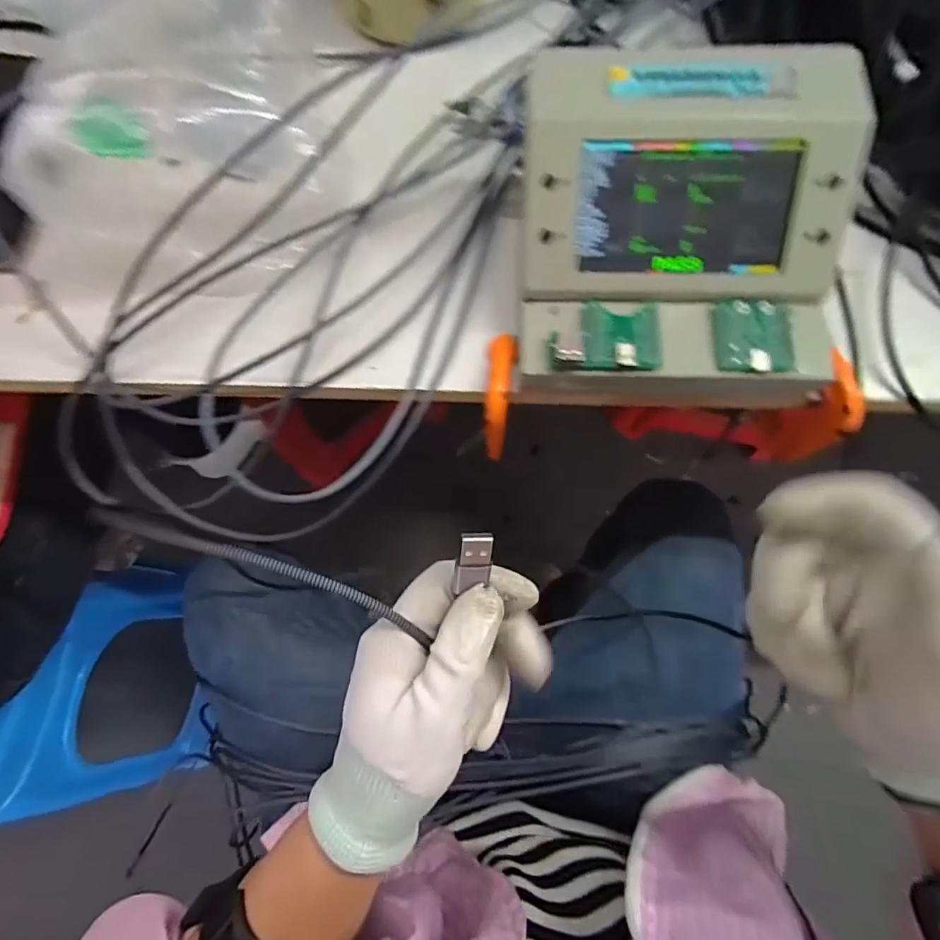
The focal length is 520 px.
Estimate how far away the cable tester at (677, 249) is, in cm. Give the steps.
Opposite edges: (709, 46), (709, 407)
True size ~ 19.4 cm
Apparent size = 407 - 46 = 361 px
Depth = focal length * true size / apparent size = 520 * 19.4 / 361 = 27.9 cm
